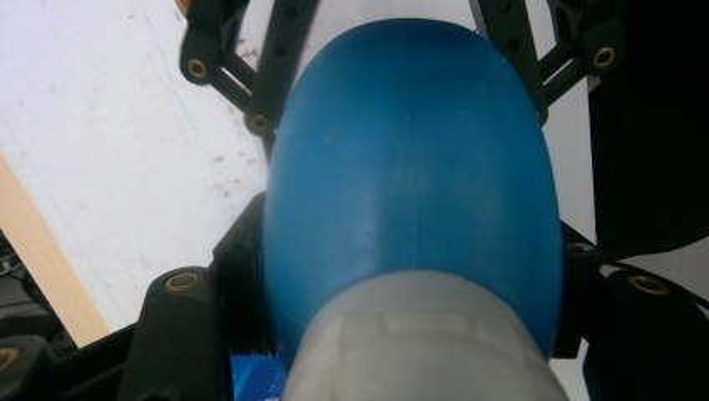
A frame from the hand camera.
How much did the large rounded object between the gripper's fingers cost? The photo can't show what that object cost.
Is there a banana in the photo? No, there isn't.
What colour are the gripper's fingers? Black
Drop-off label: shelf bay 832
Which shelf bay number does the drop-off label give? The drop-off label gives shelf bay 832.
Any idea how far the pale grey collar at pixel (418, 333) is from the spot at pixel (281, 206) (millimeters)? The distance is about 37 millimetres.
Which is nearer to the camera, would you say: the spot at pixel (557, 124) or the pale grey collar at pixel (418, 333)? The pale grey collar at pixel (418, 333) is closer to the camera.
Which has the larger distance to the camera, the spot at pixel (147, 196) or the spot at pixel (179, 32)? The spot at pixel (147, 196) sits farther back.
